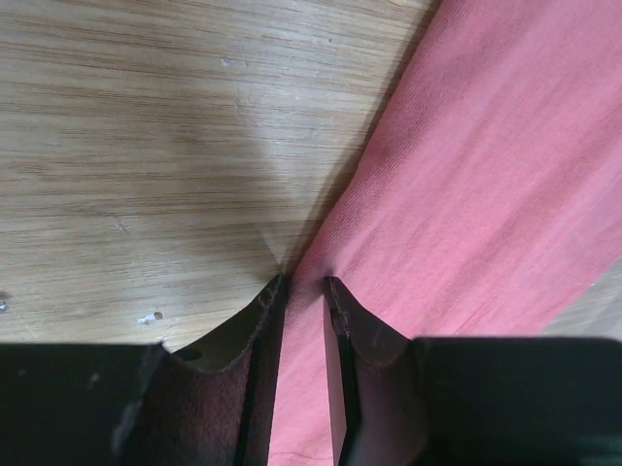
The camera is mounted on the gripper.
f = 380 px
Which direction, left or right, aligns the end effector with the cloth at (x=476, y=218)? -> Right.
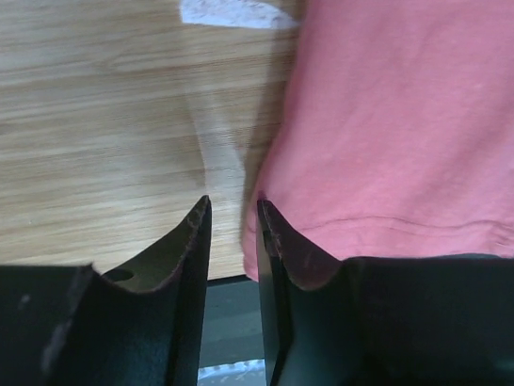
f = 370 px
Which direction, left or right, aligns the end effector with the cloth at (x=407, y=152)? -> Right.
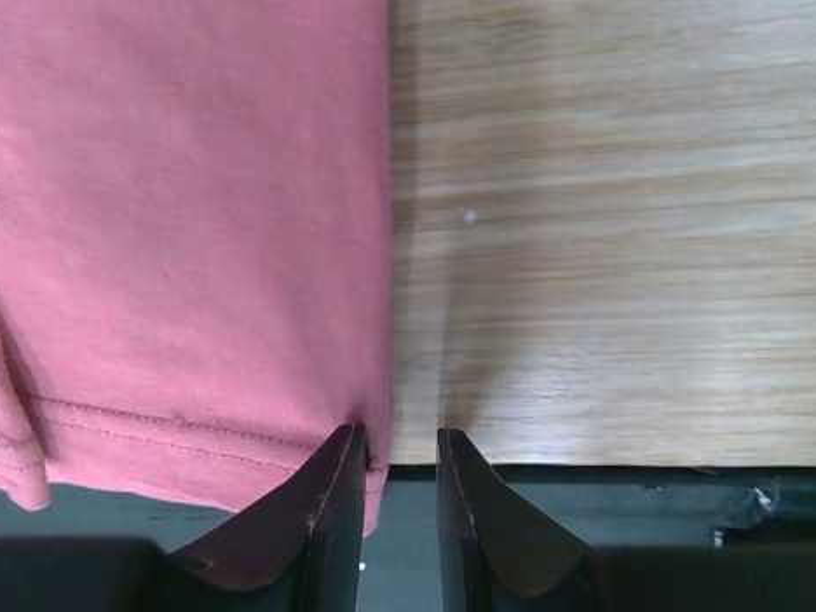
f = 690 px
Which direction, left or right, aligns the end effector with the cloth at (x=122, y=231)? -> Left.
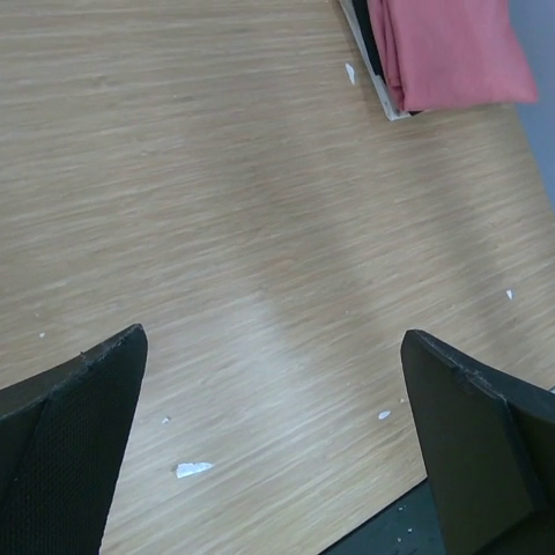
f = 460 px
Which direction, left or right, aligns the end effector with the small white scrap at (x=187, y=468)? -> Left.
